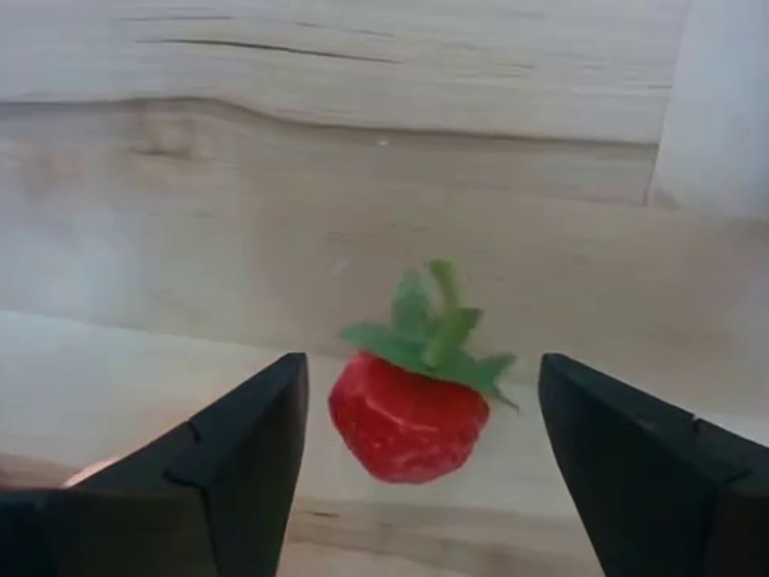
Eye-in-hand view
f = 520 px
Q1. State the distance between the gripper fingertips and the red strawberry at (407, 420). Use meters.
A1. approximately 0.012 meters

